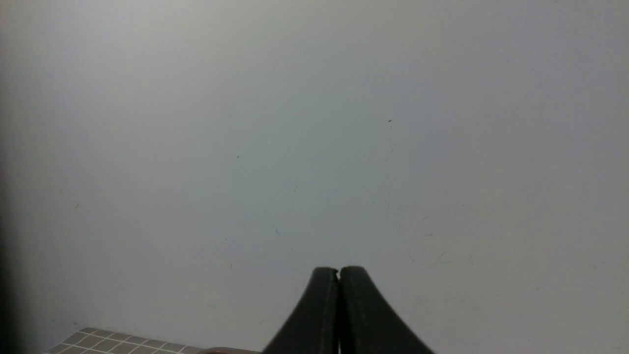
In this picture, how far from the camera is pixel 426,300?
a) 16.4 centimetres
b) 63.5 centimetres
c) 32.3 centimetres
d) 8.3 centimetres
b)

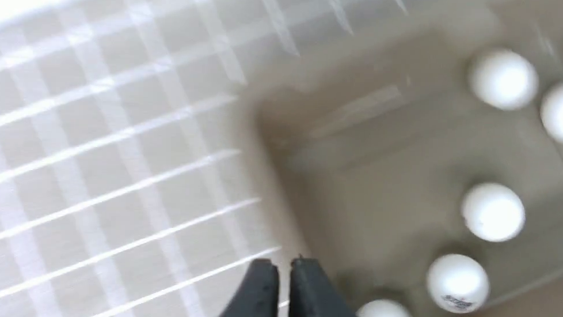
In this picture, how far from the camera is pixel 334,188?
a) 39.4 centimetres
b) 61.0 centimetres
a)

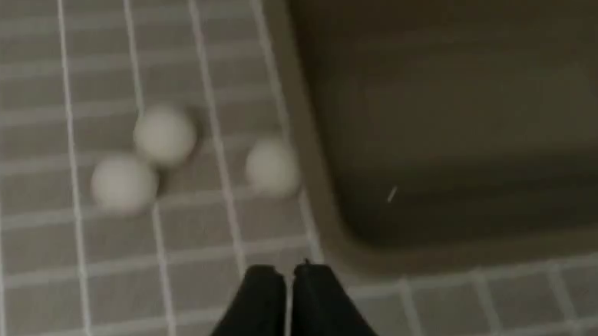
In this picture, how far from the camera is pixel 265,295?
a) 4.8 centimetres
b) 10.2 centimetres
b)

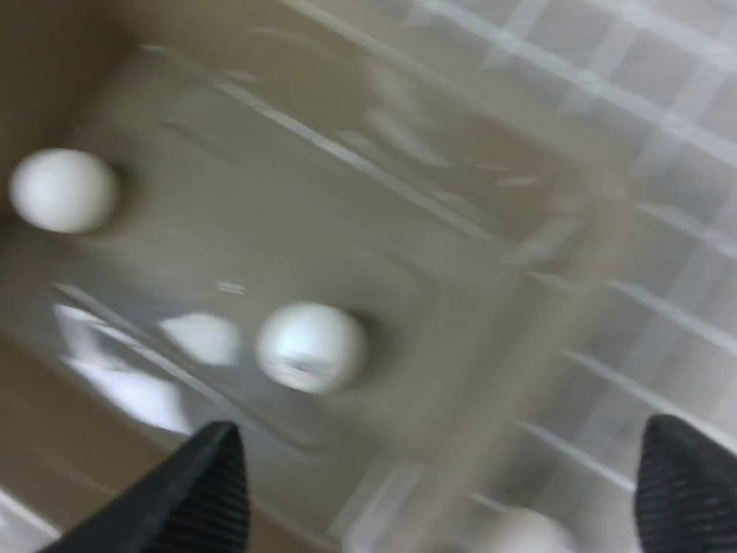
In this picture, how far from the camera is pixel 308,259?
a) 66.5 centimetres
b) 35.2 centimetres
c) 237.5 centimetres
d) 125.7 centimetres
b)

